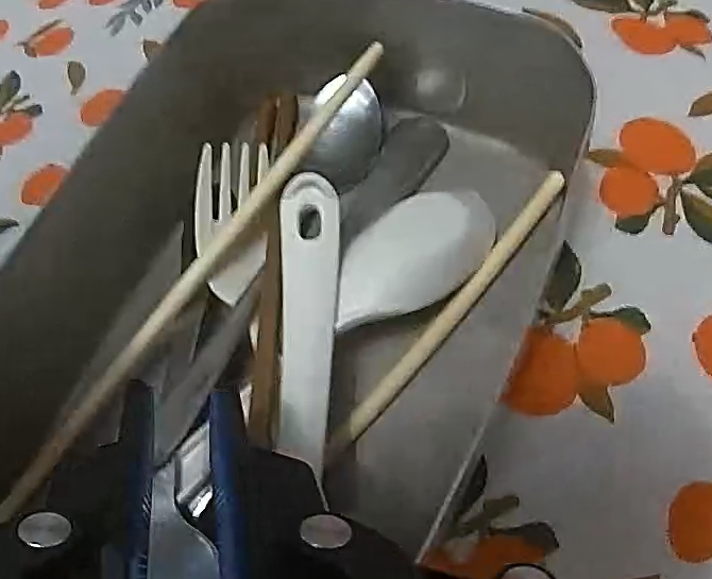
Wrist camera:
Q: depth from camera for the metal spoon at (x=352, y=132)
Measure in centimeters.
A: 20.5 centimeters
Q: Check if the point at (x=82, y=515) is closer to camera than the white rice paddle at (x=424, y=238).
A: yes
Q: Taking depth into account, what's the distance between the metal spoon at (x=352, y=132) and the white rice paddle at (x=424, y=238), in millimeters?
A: 51 millimeters
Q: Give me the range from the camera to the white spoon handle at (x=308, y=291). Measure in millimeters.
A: 164 millimeters
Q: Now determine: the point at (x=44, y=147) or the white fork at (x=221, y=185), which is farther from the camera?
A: the point at (x=44, y=147)
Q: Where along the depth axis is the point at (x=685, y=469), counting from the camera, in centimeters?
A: 15.6 centimeters
